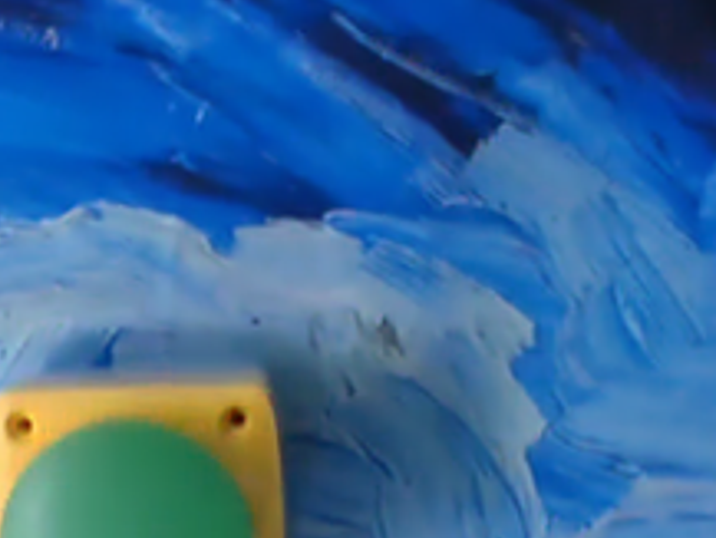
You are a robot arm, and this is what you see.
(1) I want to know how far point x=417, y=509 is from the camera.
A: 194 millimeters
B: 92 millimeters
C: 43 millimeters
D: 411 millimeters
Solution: D
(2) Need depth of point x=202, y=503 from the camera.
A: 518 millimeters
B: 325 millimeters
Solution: B
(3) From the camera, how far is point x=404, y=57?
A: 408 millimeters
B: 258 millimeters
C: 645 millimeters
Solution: A
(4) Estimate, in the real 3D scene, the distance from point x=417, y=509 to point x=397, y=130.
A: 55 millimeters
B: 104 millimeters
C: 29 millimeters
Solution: B
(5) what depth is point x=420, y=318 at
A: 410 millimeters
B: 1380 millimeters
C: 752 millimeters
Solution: A
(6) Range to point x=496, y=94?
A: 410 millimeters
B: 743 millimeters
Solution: A
